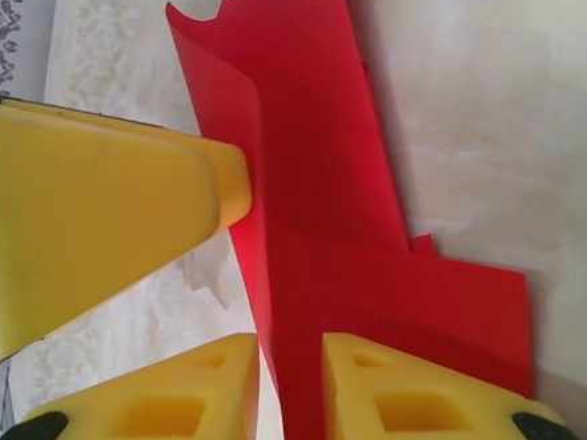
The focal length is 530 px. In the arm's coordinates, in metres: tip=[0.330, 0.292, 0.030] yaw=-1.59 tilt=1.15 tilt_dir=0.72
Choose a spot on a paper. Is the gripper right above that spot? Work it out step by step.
Paper: pixel (316, 168)
Where the gripper would land: (292, 357)
Gap right in the image ≈ -0.009 m, ignoring height (the point only appears right of the landing spot because of the viewpoint)
Gap up in the image ≈ 0.039 m
Image right, in the arm's axes = (cos(yaw), sin(yaw)) = (cos(-1.59), sin(-1.59)) = (-0.019, -1.000)
Image up, in the arm's axes = (-sin(yaw), cos(yaw)) = (1.000, -0.019)
Move = gap right × image right + gap up × image up = -0.009 × (-0.019, -1.000) + 0.039 × (1.000, -0.019) = (0.039, 0.008) m
Target = tip + move = (0.330, 0.292) + (0.039, 0.008) = (0.369, 0.300) m
Distance to move = √(0.039² + 0.008²) = 0.040 m
Lined up (within 0.02 m)? 0.040 ≥ 0.02, so no
